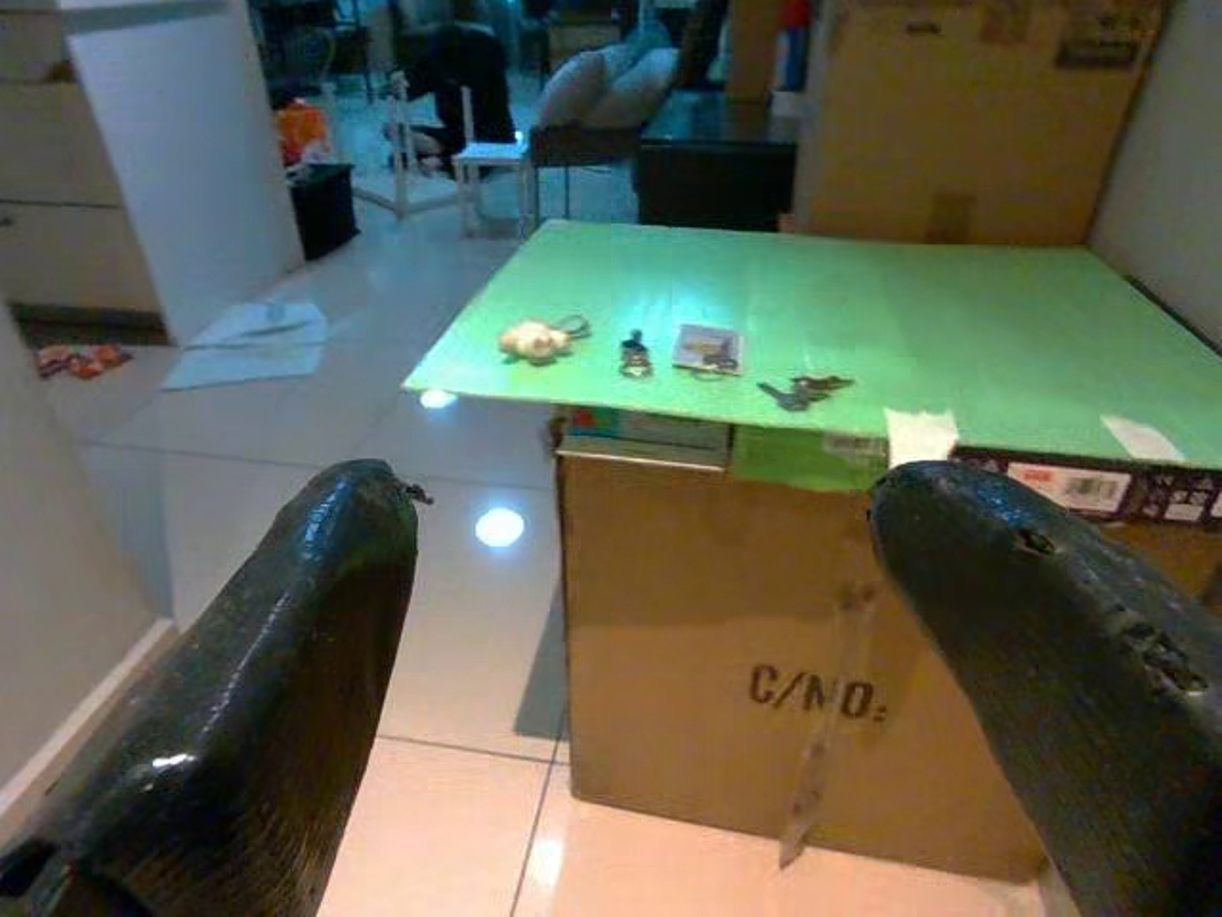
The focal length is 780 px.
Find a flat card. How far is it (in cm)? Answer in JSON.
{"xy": [709, 348], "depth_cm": 59.3}
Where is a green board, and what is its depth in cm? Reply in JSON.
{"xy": [915, 325], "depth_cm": 64.5}
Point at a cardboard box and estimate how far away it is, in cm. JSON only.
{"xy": [802, 669], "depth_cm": 68.4}
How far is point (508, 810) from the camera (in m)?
0.887
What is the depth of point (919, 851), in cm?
81.7
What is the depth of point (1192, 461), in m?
0.465
